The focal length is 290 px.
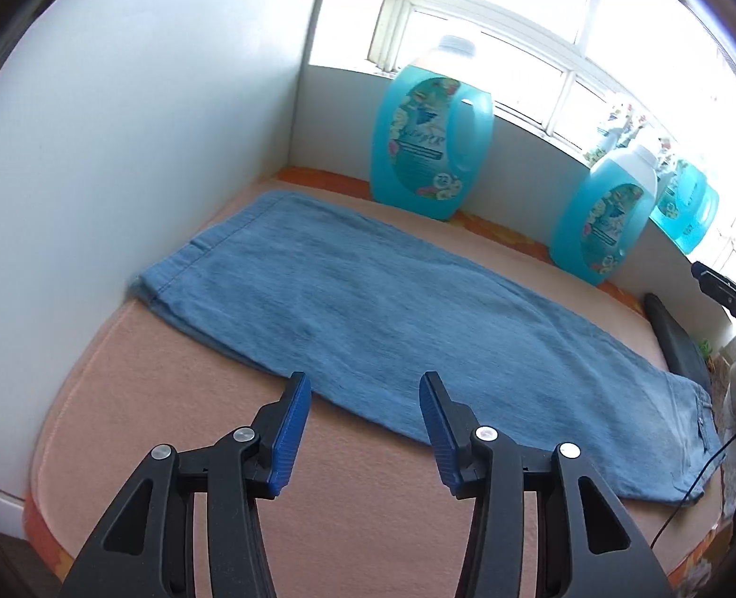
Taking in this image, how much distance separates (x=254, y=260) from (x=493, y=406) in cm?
24.6

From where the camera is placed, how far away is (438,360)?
0.738 ft

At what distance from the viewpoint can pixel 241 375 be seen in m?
0.183

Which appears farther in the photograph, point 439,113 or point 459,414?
point 439,113

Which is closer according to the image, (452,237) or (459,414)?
(459,414)

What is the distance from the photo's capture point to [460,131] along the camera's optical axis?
336 millimetres

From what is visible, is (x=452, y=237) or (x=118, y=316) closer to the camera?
(x=118, y=316)

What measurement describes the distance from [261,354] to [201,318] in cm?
6.0

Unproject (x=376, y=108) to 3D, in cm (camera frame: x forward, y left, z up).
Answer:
(38.2, -1.3, 29.7)

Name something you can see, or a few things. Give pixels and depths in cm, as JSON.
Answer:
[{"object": "peach-covered table", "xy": [134, 406], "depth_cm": 14.5}, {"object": "pants", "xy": [395, 315], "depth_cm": 24.9}]

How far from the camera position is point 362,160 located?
1.479 feet

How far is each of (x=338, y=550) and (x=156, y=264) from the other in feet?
0.903

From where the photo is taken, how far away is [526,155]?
0.396m

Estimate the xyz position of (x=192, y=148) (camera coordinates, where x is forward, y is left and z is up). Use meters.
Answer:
(0.231, 0.182, 0.158)

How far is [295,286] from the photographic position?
24.6cm

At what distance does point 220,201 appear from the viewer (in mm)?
324

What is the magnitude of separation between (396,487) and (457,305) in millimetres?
179

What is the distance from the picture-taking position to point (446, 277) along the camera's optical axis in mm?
299
